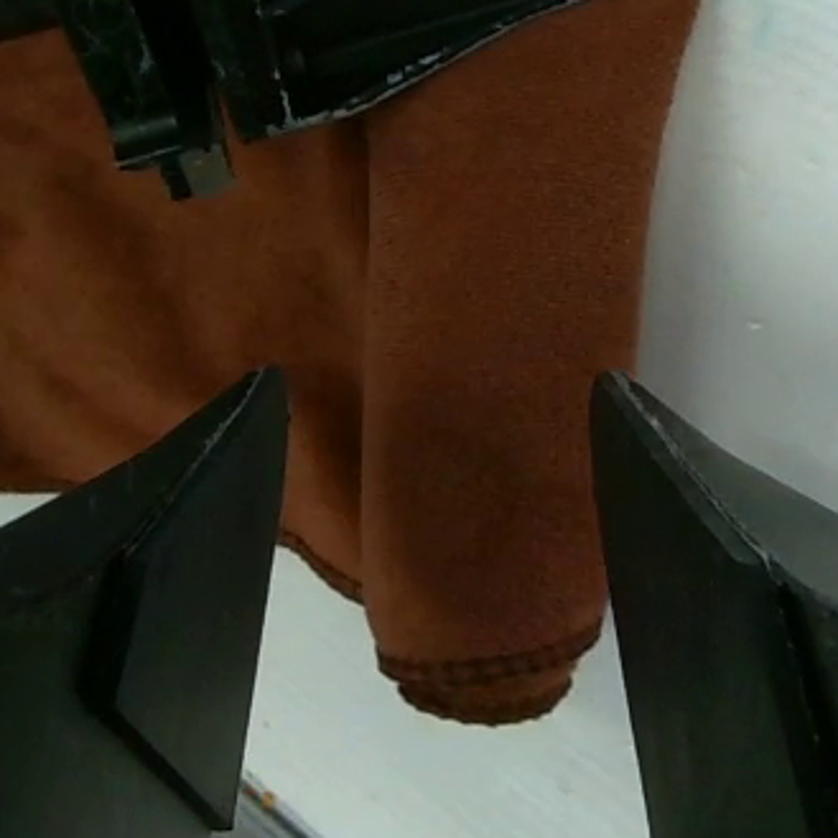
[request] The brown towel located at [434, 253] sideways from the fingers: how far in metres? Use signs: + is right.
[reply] -0.001
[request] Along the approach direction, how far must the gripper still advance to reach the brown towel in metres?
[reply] 0.043
